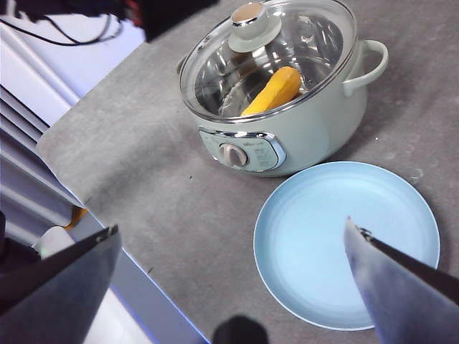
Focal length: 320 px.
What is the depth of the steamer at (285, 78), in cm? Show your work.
True size ≈ 24.9 cm
Endpoints: (209, 152), (354, 13)
Size in pixels = √((354 - 209)² + (152 - 13)²) = 201 px
Depth = focal length × true size / size in pixels = 320 × 24.9 / 201 = 39.6 cm
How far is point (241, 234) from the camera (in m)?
0.445
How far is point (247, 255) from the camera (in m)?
0.424
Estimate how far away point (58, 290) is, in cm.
8.9
